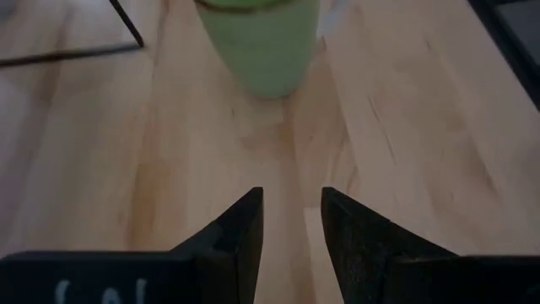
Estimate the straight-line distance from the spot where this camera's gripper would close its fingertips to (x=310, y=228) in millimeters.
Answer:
96

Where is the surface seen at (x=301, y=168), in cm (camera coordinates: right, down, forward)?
(2.4, 1.1, 21.9)

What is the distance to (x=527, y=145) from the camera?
20.7 centimetres

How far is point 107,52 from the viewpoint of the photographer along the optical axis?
31.2 cm

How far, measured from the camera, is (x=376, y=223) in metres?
0.074

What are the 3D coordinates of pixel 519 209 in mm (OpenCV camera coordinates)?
(171, 38, 187)

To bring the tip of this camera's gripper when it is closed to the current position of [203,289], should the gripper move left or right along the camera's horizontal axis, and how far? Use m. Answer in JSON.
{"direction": "left", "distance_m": 0.020}

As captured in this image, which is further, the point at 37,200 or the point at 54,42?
the point at 54,42

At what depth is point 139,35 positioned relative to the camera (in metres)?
0.304

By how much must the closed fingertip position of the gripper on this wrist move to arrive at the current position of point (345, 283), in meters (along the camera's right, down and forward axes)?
(0.012, 0.020, -0.027)

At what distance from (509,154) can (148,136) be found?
29.9 cm

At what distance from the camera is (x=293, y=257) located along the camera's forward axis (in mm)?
190

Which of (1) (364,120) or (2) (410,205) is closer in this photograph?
(2) (410,205)

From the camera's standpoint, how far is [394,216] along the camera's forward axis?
0.195m

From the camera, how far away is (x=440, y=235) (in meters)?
0.186

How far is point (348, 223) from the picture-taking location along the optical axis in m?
0.079

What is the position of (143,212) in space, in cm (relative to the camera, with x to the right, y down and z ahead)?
(-10.3, 4.6, 21.8)

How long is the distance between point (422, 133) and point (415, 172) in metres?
0.036

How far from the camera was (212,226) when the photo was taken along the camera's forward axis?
7.2 cm

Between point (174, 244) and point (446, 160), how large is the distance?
0.711ft

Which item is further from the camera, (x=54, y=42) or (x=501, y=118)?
(x=54, y=42)

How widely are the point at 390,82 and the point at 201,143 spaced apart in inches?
7.05

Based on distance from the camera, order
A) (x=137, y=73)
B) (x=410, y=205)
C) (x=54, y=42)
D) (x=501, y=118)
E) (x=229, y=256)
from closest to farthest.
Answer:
(x=229, y=256) < (x=410, y=205) < (x=501, y=118) < (x=137, y=73) < (x=54, y=42)

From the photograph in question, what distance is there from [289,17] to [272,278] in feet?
0.564

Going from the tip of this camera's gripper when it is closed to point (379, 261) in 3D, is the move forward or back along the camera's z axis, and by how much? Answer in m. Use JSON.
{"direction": "back", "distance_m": 0.048}

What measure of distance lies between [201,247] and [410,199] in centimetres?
18.1

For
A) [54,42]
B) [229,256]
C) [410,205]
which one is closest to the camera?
[229,256]
